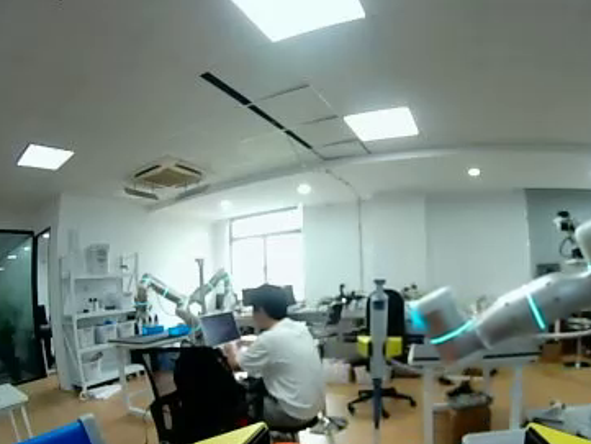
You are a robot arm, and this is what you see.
In camera coordinates, point x=112, y=297 has a depth of 4.45 m.
Looking at point x=182, y=338 and point x=113, y=354, the camera sits closer to point x=182, y=338.
Comparing how far point x=175, y=130 and point x=303, y=151 are from the camera, the farther is point x=303, y=151.
The depth of point x=573, y=426 is 1.37 m.
